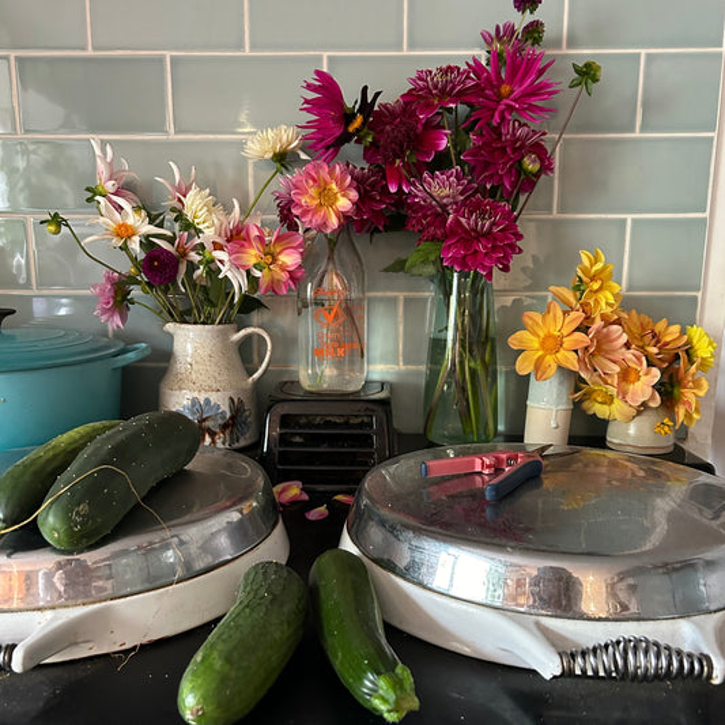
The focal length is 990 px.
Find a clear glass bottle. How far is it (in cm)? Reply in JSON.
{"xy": [332, 316], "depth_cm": 134.1}
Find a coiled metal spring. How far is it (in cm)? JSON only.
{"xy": [635, 661], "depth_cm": 87.2}
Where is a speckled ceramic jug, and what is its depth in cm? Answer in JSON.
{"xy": [214, 382], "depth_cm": 130.1}
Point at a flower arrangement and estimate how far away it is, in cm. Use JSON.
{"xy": [188, 244], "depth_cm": 133.2}
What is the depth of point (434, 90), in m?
1.235
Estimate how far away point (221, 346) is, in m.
1.315
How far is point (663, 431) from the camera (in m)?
1.295
